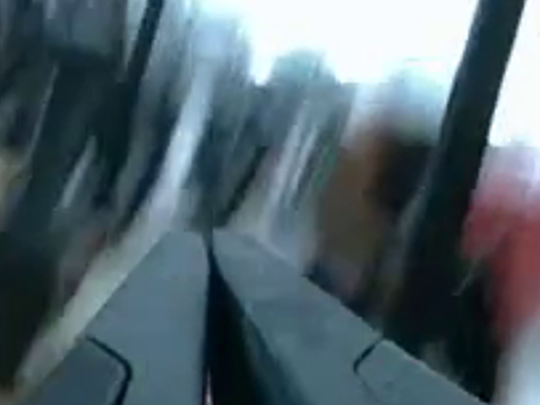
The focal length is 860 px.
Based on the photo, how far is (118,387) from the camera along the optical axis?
0.066 metres

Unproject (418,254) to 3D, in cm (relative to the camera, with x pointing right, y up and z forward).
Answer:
(13.0, -4.5, 81.5)

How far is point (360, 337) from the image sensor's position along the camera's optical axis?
0.078m

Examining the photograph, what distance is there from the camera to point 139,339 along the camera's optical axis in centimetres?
7.4

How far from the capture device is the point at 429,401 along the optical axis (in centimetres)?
6.8

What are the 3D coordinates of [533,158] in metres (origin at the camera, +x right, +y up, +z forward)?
(0.859, 0.155, 3.032)

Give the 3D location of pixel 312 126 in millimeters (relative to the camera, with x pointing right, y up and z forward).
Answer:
(140, 273, 3107)

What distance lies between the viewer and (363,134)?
10.179 feet

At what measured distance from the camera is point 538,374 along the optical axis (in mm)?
3059

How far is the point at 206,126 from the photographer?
312.7cm

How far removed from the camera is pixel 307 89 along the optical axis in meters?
3.107

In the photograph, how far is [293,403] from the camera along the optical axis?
2.82 inches
